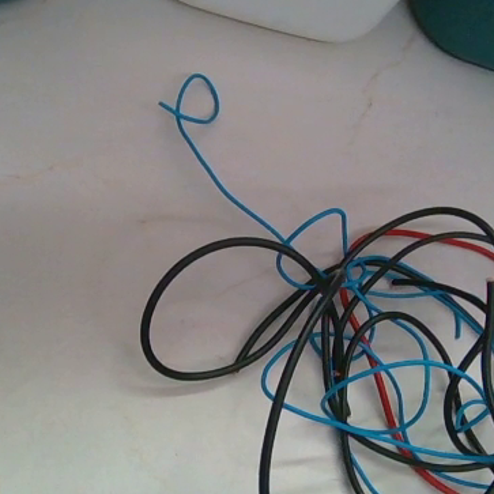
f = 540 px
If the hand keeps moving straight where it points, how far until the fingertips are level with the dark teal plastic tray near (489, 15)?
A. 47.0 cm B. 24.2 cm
B
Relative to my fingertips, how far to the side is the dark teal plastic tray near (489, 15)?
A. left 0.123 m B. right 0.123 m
B
